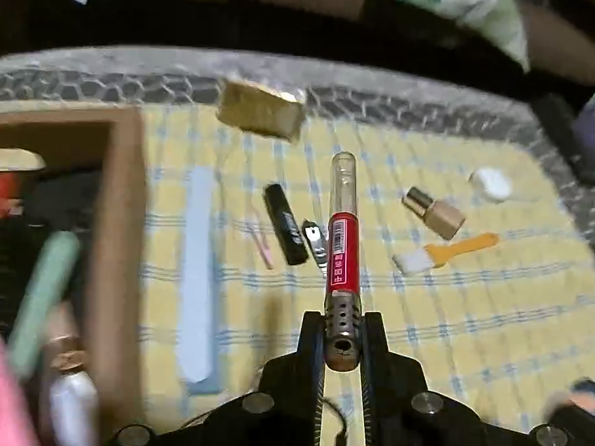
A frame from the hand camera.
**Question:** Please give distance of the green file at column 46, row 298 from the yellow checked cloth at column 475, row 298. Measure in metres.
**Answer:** About 0.321 metres, straight-line.

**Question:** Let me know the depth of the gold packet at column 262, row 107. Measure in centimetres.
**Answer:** Estimated at 34.9 centimetres.

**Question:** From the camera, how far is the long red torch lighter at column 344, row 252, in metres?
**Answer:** Its depth is about 0.139 metres.

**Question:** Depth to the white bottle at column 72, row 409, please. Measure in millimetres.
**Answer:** The camera is 154 millimetres from the white bottle at column 72, row 409.

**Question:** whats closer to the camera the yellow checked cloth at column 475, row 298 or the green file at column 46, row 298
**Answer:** The nearer one is the green file.

